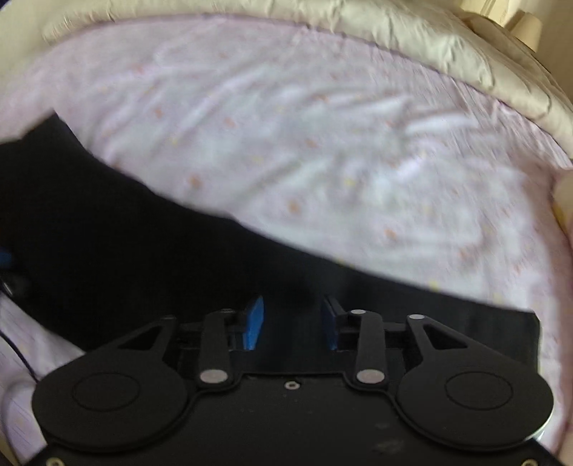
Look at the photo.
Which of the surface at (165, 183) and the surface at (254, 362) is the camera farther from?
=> surface at (165, 183)
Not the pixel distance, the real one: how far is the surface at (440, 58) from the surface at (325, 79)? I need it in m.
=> 0.325
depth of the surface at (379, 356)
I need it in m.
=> 0.064
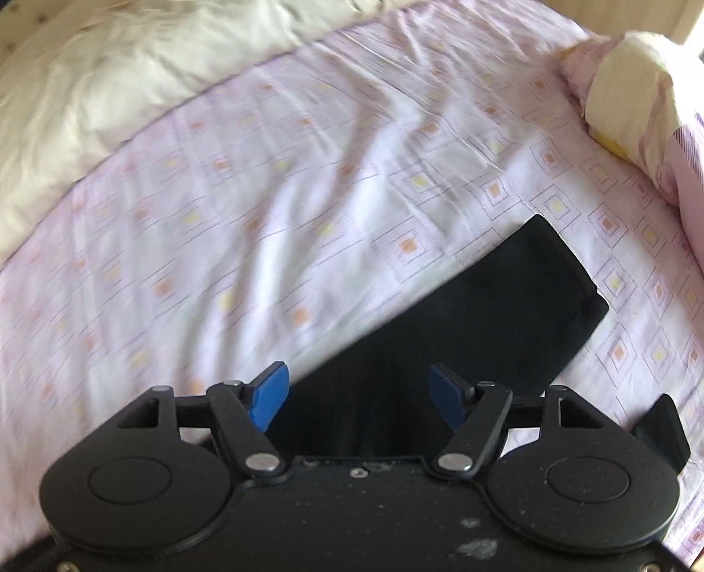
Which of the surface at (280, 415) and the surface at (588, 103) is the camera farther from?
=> surface at (588, 103)
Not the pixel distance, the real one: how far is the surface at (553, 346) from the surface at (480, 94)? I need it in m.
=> 0.260
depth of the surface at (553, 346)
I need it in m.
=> 0.200
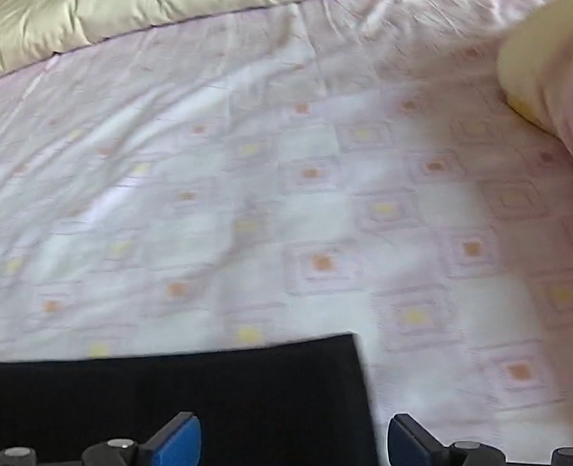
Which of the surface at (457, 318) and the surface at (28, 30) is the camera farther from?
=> surface at (28, 30)
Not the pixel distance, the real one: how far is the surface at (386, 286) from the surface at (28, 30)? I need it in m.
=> 0.613
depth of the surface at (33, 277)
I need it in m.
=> 0.301
